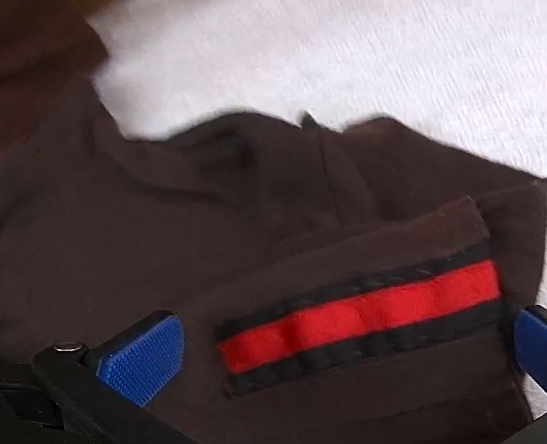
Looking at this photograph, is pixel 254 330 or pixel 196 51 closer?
pixel 254 330

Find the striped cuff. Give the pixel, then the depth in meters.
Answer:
(365, 327), 0.146 meters

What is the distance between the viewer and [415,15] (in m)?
0.179

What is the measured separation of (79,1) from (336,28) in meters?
0.117

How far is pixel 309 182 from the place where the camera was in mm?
159

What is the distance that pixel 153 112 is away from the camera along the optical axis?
20.7 cm

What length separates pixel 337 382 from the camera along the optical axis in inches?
5.87

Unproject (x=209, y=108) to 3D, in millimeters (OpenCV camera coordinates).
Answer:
(-25, -43, 199)

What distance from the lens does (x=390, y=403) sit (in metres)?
0.144

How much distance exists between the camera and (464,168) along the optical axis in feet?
0.517

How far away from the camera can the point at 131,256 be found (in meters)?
0.186

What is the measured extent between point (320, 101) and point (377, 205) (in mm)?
49

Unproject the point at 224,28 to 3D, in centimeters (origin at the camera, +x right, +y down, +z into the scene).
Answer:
(-2.1, -7.8, 20.3)

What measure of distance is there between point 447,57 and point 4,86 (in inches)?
7.12

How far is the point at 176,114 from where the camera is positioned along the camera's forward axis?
0.204 meters

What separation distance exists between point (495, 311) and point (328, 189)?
2.42 inches

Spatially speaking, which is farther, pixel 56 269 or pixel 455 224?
pixel 56 269
